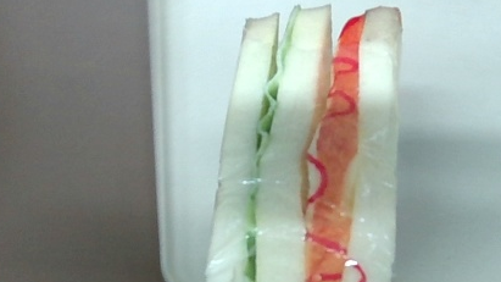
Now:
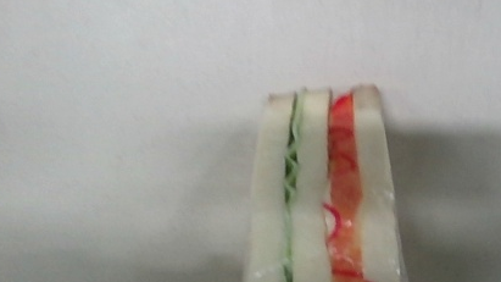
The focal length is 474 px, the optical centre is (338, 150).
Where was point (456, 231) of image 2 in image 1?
[462, 128]
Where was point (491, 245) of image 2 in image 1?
[483, 137]
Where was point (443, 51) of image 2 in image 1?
[455, 22]
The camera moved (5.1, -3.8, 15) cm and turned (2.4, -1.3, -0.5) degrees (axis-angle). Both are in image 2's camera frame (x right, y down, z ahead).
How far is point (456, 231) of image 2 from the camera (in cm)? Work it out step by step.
Match in image 1: (462, 128)
Lens distortion: small
With the camera's turn undone = (462, 128) rotated by (-2.4, 1.3, 0.5) degrees = (474, 149)
Disparity in y = 149 - 231 = -82 px
Pixels from centre = 149 - 150 = -1 px
Depth = (focal length * move down - pixels from centre * move ahead) / disparity = (474 * (-3.8) - (-1) * 15) / (-82) = (-1801.2 - (-15)) / (-82) = -1786.2 / (-82) = 21.8 cm
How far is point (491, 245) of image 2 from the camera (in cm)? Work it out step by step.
Match in image 1: (483, 137)
Lens distortion: small
With the camera's turn undone = (483, 137) rotated by (-2.4, 1.3, 0.5) degrees = (495, 158)
Disparity in y = 158 - 245 = -87 px
Pixels from centre = 158 - 150 = 8 px
Depth = (focal length * move down - pixels from centre * move ahead) / disparity = (474 * (-3.8) - 8 * 15) / (-87) = (-1801.2 - 120) / (-87) = -1921.2 / (-87) = 22.1 cm
